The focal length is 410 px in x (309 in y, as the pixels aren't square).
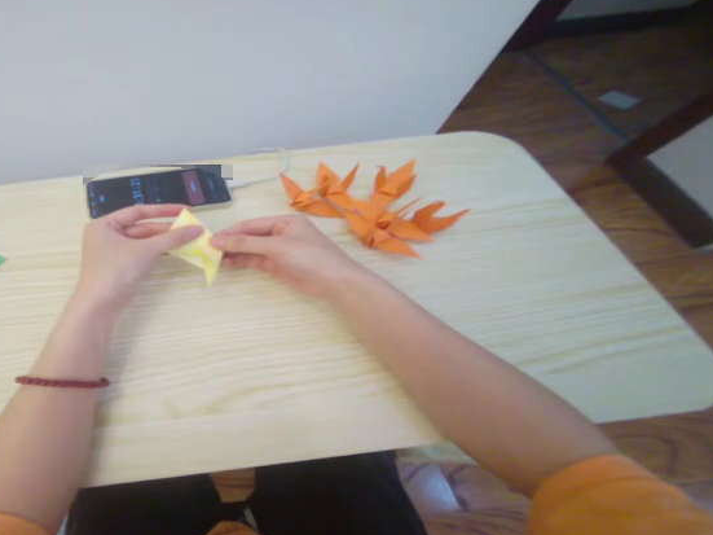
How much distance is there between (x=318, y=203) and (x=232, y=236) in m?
0.134

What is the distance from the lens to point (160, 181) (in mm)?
401

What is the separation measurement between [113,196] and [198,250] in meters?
0.152

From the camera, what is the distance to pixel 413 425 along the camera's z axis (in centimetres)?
33.4

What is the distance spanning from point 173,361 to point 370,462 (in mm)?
272

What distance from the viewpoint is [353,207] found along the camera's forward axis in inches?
17.15

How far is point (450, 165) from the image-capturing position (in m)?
0.533

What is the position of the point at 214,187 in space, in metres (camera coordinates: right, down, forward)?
(-0.138, -0.111, 0.414)

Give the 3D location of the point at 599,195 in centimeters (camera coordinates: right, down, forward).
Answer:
(69.8, -29.3, 177.1)

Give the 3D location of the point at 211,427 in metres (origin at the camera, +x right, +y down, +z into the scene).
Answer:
(-0.098, 0.156, 0.280)

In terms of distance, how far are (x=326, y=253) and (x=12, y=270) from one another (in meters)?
0.284

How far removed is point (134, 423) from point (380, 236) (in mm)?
305

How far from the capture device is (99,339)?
0.244 metres

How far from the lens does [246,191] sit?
430 millimetres

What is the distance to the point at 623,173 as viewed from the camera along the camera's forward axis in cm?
181.6

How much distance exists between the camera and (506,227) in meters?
0.487

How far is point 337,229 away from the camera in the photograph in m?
0.429
